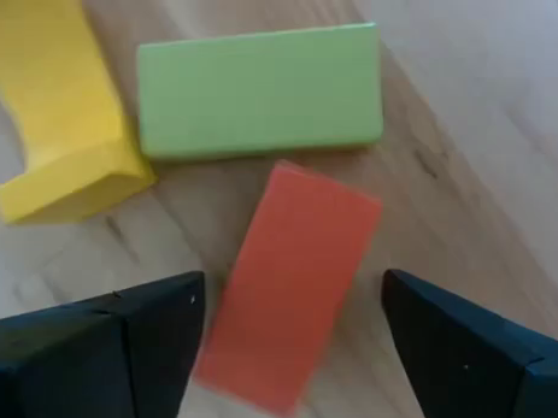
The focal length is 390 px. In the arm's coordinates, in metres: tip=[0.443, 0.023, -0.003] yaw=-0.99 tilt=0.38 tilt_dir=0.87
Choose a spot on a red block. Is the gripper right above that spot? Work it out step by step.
Red block: pixel (289, 287)
Spot straight below the gripper: (295, 289)
Error right in the picture ≈ -0.001 m
Error up in the picture ≈ 0.003 m
Picture right, in the arm's axes = (cos(yaw), sin(yaw)) = (cos(-0.99), sin(-0.99)) = (0.549, -0.836)
Picture up, in the arm's axes = (-sin(yaw), cos(yaw)) = (0.836, 0.549)
Move = error right × picture right + error up × picture up = -0.001 × (0.549, -0.836) + 0.003 × (0.836, 0.549) = (0.002, 0.002) m
New position = tip + move = (0.443, 0.023) + (0.002, 0.002) = (0.445, 0.025) m
Distance to move = √(0.002² + 0.002²) = 0.003 m
Lined up (within 0.02 m)? 0.003 < 0.02, so yes
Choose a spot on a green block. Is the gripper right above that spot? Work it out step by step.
Green block: pixel (258, 90)
Spot straight below the gripper: (295, 289)
Error right in the picture ≈ -0.008 m
Error up in the picture ≈ 0.051 m
Picture right, in the arm's axes = (cos(yaw), sin(yaw)) = (cos(-0.99), sin(-0.99)) = (0.549, -0.836)
Picture up, in the arm's axes = (-sin(yaw), cos(yaw)) = (0.836, 0.549)
Move = error right × picture right + error up × picture up = -0.008 × (0.549, -0.836) + 0.051 × (0.836, 0.549) = (0.038, 0.035) m
New position = tip + move = (0.443, 0.023) + (0.038, 0.035) = (0.481, 0.058) m
Distance to move = √(0.038² + 0.035²) = 0.052 m
Lined up (within 0.02 m)? 0.052 ≥ 0.02, so no
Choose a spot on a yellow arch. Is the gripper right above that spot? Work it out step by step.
Yellow arch: pixel (53, 105)
Spot straight below the gripper: (295, 289)
Error right in the picture ≈ -0.057 m
Error up in the picture ≈ 0.047 m
Picture right, in the arm's axes = (cos(yaw), sin(yaw)) = (cos(-0.99), sin(-0.99)) = (0.549, -0.836)
Picture up, in the arm's axes = (-sin(yaw), cos(yaw)) = (0.836, 0.549)
Move = error right × picture right + error up × picture up = -0.057 × (0.549, -0.836) + 0.047 × (0.836, 0.549) = (0.008, 0.073) m
New position = tip + move = (0.443, 0.023) + (0.008, 0.073) = (0.451, 0.096) m
Distance to move = √(0.008² + 0.073²) = 0.073 m
Lined up (within 0.02 m)? 0.073 ≥ 0.02, so no
